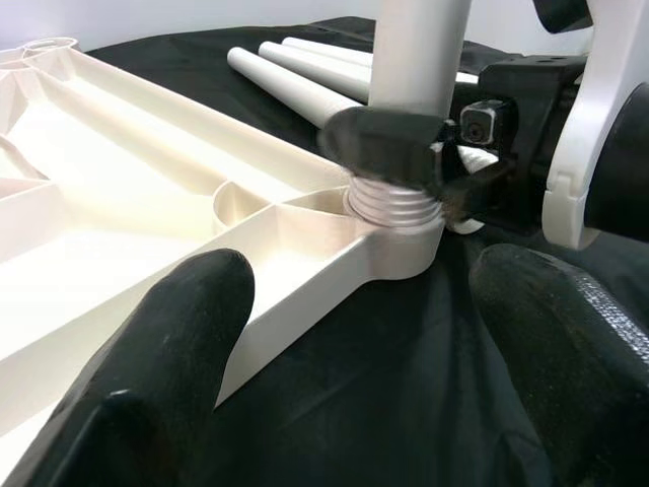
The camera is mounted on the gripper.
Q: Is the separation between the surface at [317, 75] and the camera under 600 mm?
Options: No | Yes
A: Yes
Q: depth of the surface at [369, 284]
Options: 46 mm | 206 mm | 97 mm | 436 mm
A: 206 mm
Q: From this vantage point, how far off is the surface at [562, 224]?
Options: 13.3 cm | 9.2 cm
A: 13.3 cm
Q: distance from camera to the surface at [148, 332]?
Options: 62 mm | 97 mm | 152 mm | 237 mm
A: 62 mm
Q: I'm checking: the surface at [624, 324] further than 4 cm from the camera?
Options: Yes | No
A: Yes
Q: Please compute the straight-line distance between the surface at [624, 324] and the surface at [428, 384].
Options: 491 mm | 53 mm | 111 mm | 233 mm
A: 111 mm
